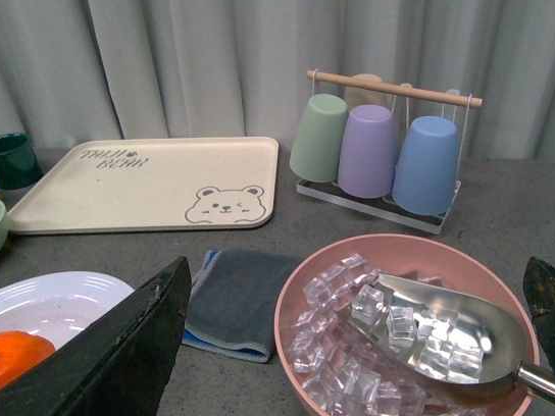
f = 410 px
Q: What's the along-axis gap between the gripper tips and the orange at [14, 350]? Measure in meters.
A: 0.143
Q: What lateral offset separates the orange at [14, 350] from the gripper's fingertips? Measure in meters.
A: left by 0.262
Q: From the end effector's own viewpoint, up or down to point at the orange at [14, 350]?
A: down
